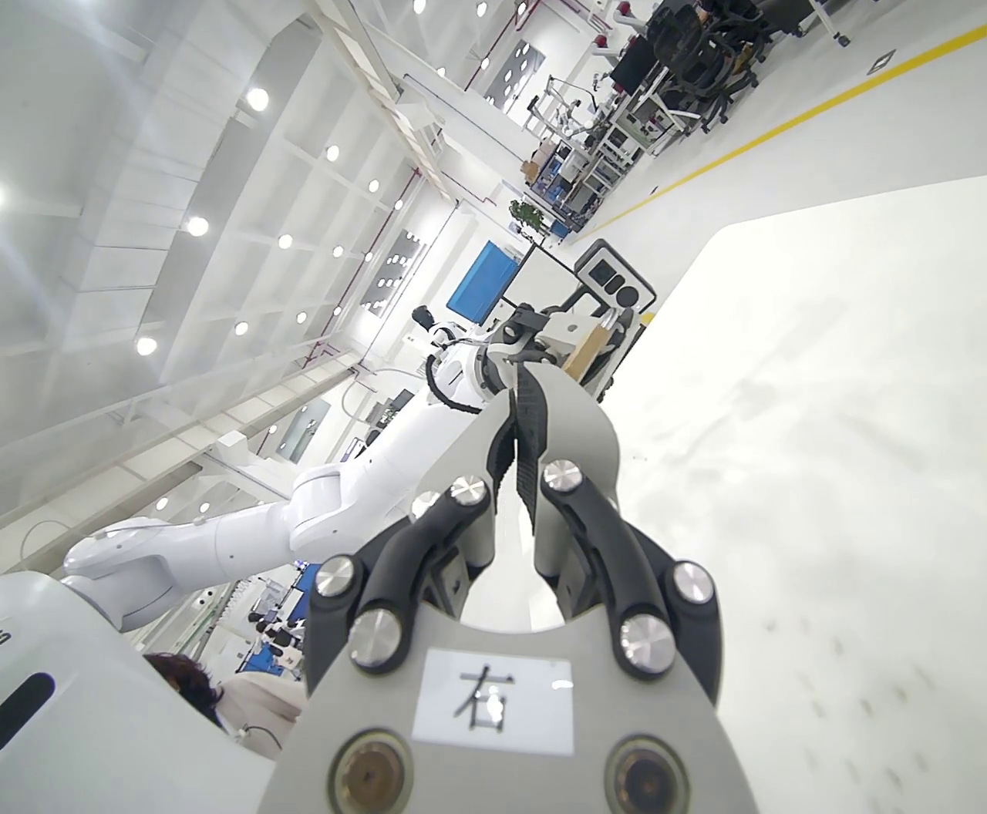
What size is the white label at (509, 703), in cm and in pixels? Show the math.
Actual span ≈ 2.2 cm
Endpoints: (419, 695), (572, 709)
Span in pixels = sqrt((572 - 419)^2 + (709 - 695)^2) = 154 px
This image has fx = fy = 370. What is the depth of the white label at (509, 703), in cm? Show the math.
Distance = focal length * actual span / span in pixels = 370 * 2.2 / 154 = 5.3 cm
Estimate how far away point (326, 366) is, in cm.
604.2
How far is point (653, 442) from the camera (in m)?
0.426
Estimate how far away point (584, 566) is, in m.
0.076
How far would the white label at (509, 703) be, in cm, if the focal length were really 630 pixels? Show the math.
Distance = focal length * actual span / span in pixels = 630 * 2.2 / 154 = 9.0 cm
